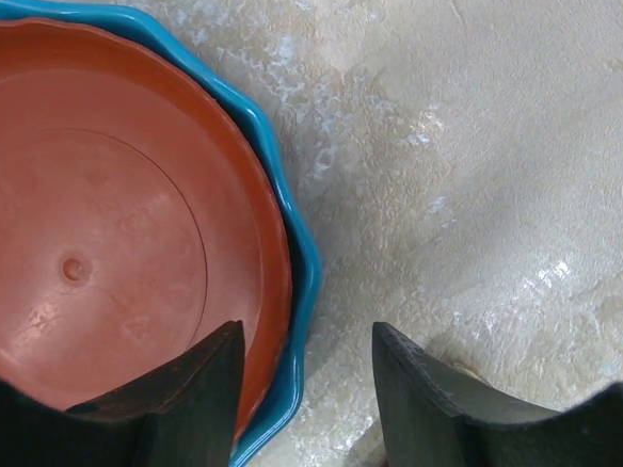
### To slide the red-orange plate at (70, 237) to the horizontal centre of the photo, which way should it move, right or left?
right

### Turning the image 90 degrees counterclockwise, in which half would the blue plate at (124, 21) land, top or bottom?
bottom

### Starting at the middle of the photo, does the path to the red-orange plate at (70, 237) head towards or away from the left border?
towards

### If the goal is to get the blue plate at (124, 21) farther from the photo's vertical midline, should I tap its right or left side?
right

